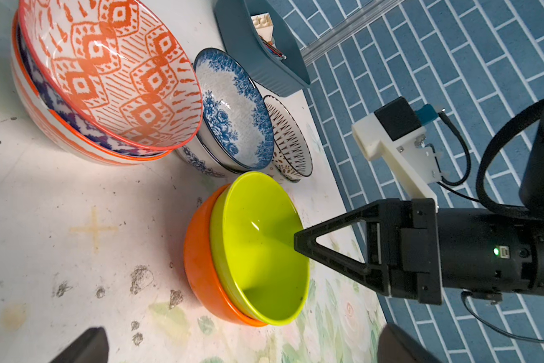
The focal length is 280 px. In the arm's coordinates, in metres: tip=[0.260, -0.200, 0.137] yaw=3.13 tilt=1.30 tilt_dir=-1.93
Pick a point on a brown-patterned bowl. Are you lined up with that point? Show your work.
Brown-patterned bowl: at (289, 139)
Spot straight below the gripper: (66, 359)
Offset right in the picture ~ 0.192 m
Offset up in the picture ~ 0.267 m
Picture right, in the arm's axes = (cos(yaw), sin(yaw)) = (cos(3.13), sin(3.13)) = (-1.000, 0.012)
Picture up, in the arm's axes = (-sin(yaw), cos(yaw)) = (-0.012, -1.000)
Move = offset right * picture right + offset up * picture up = 0.192 * (-1.000, 0.012) + 0.267 * (-0.012, -1.000) = (-0.195, -0.265) m
New position = tip + move = (0.260, -0.200) + (-0.195, -0.265) = (0.065, -0.465) m
Length of the move = sqrt((-0.195)**2 + (-0.265)**2) = 0.329 m
Lined up (within 0.02 m)? 0.329 >= 0.02, so no
